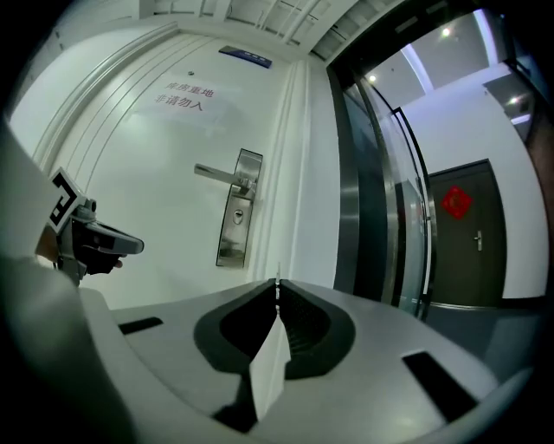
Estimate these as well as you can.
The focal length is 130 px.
Query: How far back from the lens is the spot at pixel 286,177?
A: 36.0 centimetres B: 81.2 centimetres C: 54.1 centimetres D: 122.0 centimetres
Result: A
Query: Estimate depth: the spot at pixel 326,141.
A: 90.7 centimetres B: 48.7 centimetres
Result: B
Query: Range to the spot at pixel 305,233?
A: 76.9 centimetres B: 38.3 centimetres
Result: B
Query: When you look at this picture and think about how far things are from the camera, which would you say is nearer, the spot at pixel 227,279 or the spot at pixel 358,158?
A: the spot at pixel 358,158 B: the spot at pixel 227,279
Result: B
